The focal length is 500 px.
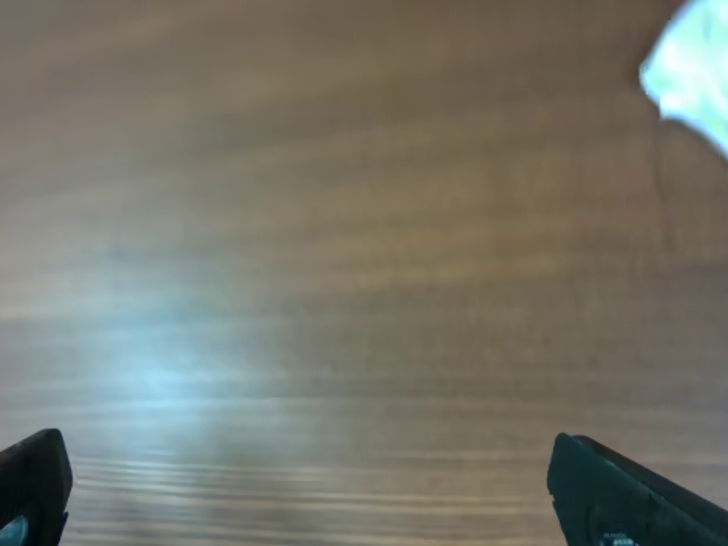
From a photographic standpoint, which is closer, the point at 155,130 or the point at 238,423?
the point at 238,423

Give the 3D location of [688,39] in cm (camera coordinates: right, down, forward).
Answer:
(23.6, -17.1, 38.6)

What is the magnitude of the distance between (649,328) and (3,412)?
50.7 cm

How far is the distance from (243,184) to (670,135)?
0.336 m

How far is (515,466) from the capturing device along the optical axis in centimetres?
31.6

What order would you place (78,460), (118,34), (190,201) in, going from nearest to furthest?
1. (78,460)
2. (190,201)
3. (118,34)

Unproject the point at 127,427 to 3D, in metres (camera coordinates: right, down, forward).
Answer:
(-0.186, 0.122, 0.379)

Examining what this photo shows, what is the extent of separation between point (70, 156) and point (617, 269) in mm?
529

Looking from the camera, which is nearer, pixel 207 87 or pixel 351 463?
pixel 351 463

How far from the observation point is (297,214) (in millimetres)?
422

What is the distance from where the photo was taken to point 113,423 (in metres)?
0.383

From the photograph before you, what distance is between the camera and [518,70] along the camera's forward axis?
1.411 feet

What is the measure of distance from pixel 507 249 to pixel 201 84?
1.169 feet

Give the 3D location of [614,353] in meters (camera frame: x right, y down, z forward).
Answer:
(0.157, 0.051, 0.329)

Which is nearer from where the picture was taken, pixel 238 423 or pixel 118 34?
pixel 238 423

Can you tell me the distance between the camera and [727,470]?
0.966ft

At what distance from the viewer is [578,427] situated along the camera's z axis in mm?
317

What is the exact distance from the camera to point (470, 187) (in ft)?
1.300

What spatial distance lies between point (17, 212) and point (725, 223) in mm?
625

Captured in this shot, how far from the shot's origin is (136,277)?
0.433m

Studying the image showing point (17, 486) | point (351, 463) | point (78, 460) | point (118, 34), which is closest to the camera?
point (17, 486)

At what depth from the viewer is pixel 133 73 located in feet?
1.787

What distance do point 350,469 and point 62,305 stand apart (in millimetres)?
307
